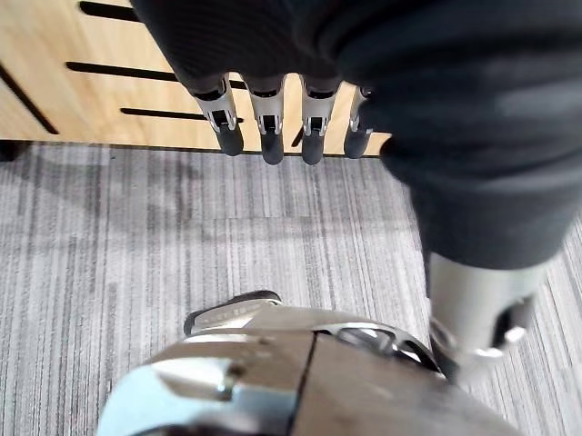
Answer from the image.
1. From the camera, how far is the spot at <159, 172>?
About 604 millimeters.
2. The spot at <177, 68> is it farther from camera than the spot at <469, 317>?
Yep
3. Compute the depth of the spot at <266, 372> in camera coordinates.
Somewhere near 66 millimeters.
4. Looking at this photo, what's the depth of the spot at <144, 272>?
It's 557 millimeters away.
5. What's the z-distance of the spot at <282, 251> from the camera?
640 millimeters from the camera.
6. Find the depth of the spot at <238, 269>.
About 605 millimeters.
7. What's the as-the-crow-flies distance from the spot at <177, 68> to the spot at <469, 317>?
It's about 117 millimeters.
